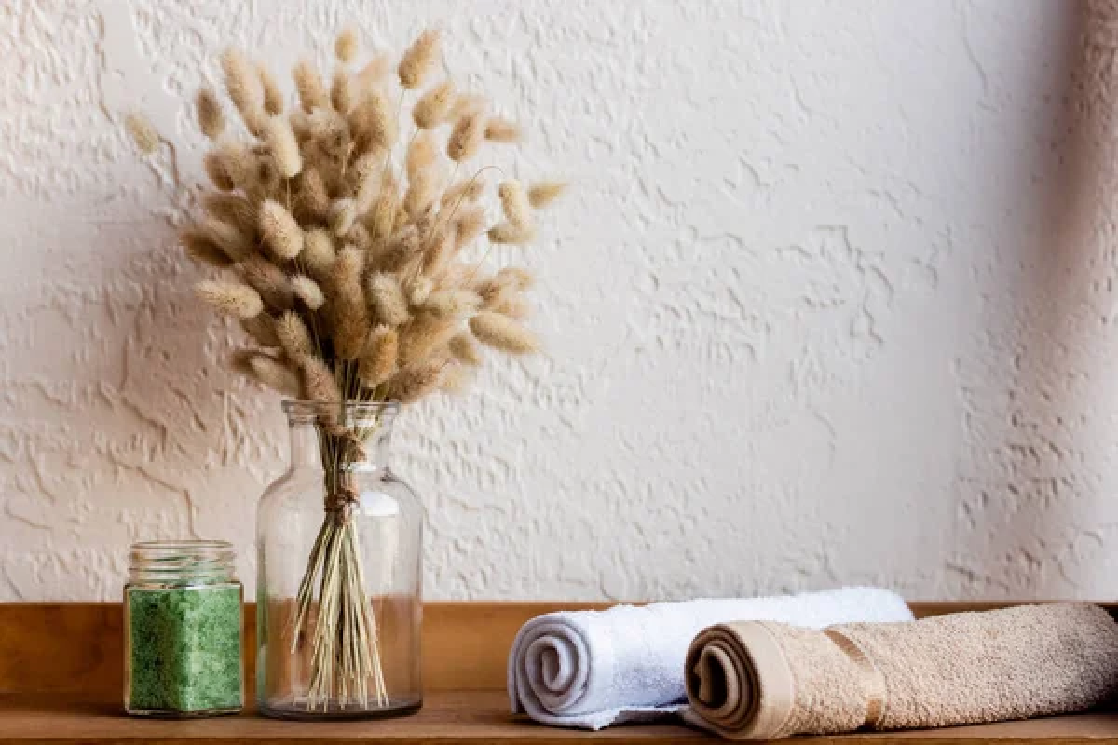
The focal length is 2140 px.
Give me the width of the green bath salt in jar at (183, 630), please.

0.061 m

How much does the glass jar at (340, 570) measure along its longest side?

0.171 m

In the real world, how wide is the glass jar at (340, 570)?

0.090 m

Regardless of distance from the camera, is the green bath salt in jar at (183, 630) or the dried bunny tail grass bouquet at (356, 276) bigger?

the dried bunny tail grass bouquet

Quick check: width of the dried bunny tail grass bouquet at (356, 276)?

0.186 m

